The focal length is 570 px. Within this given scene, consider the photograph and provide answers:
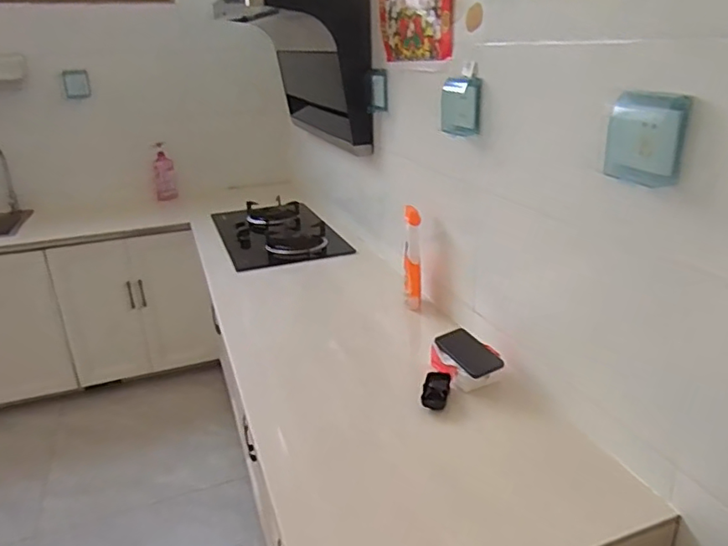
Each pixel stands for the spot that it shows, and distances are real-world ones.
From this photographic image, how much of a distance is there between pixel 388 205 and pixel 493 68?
68.2 centimetres

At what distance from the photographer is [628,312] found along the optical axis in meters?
0.87

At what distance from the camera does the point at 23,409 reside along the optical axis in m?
2.05

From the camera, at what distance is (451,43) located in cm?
119.2

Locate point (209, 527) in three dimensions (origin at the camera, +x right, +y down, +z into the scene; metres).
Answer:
(-0.462, 0.761, 1.723)

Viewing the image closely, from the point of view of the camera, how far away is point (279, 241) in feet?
5.96

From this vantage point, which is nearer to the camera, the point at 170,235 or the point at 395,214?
the point at 395,214

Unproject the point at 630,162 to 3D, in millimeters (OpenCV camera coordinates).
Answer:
(359, -150, 758)

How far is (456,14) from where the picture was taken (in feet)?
3.78

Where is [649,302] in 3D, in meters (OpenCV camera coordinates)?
(0.424, 0.044, 0.835)

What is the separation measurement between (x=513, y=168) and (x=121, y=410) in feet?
5.43

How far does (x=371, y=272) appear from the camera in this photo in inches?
70.56

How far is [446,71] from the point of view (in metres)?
1.24

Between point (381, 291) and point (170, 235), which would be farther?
point (170, 235)

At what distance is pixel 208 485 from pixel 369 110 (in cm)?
123.0

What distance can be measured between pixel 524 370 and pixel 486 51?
61.3 cm

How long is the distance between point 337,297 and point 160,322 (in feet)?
2.49

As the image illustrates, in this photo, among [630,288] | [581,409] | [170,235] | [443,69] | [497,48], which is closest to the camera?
[630,288]

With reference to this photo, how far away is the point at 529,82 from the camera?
99.4cm

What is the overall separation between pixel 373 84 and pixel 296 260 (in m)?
0.58

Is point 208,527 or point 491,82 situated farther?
point 208,527

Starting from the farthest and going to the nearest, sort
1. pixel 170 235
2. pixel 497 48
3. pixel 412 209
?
1. pixel 170 235
2. pixel 412 209
3. pixel 497 48

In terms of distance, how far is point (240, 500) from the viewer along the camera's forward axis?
5.865 feet
